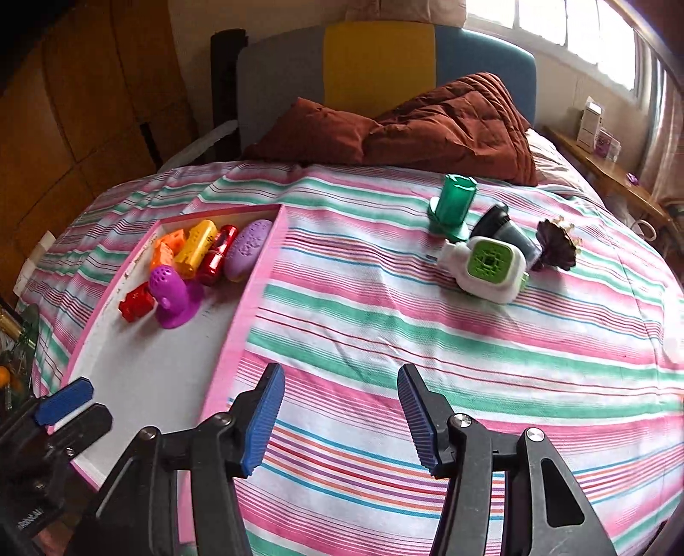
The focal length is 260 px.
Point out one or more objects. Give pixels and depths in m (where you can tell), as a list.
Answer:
- black cup (509, 235): 0.206 m
- green cylinder (453, 205): 0.247 m
- wooden side shelf (611, 180)
- brown quilt (428, 124): 0.324 m
- tray (252, 300): 0.195 m
- white-and-green gadget (487, 265): 0.187 m

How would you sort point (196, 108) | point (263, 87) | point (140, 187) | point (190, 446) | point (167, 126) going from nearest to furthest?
point (190, 446), point (140, 187), point (263, 87), point (167, 126), point (196, 108)

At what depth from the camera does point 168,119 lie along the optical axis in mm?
896

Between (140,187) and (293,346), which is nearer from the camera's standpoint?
(293,346)

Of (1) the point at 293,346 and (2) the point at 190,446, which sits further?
(1) the point at 293,346

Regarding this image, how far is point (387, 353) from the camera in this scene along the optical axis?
184mm

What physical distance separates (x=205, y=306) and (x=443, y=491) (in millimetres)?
234

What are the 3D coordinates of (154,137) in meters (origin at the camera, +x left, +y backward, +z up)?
(0.914, -0.858, 0.797)

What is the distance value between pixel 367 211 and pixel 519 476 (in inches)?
11.40

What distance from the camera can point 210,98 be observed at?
37.70 inches

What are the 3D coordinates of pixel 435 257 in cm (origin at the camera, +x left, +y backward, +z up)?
(-9.3, -24.2, 4.1)

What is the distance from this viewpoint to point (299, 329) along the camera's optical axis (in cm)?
19.8

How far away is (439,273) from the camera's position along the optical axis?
0.233 meters

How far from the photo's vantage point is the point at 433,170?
1.153 feet

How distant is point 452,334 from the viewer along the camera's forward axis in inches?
7.55

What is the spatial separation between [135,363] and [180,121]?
1.467m

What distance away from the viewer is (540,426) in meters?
0.136

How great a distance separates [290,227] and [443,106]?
1.344ft
